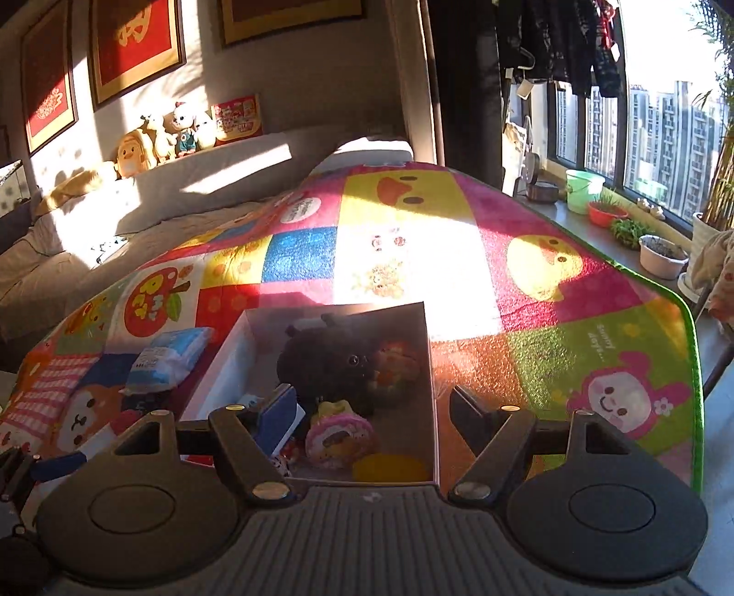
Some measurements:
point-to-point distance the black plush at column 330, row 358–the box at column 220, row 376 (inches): 4.2
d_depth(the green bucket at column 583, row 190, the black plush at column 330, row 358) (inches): 73.5
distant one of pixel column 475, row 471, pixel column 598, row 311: pixel column 598, row 311
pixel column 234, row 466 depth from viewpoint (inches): 2.5
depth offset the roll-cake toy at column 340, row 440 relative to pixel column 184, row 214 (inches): -44.4
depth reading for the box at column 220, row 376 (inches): 11.5
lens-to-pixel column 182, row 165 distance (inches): 51.4
